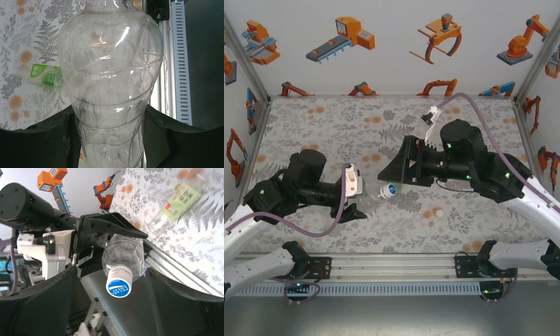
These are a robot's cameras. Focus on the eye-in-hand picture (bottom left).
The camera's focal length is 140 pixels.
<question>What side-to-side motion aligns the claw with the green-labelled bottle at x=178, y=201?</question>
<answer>right 19.2 cm</answer>
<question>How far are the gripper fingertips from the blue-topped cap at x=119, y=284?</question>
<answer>2.0 cm</answer>
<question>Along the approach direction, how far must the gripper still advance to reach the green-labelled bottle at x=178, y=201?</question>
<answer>28.6 cm</answer>
